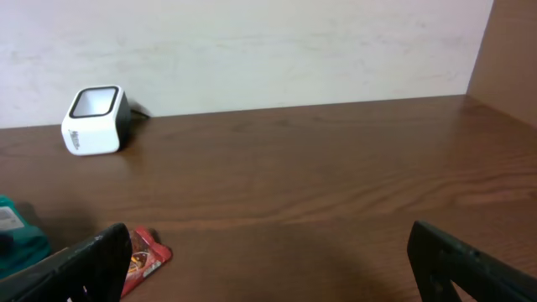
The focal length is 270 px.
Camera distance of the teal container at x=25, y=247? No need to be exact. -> 274 millimetres.
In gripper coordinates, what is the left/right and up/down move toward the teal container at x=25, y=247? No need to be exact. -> 245 millimetres to the left; 133 millimetres down.
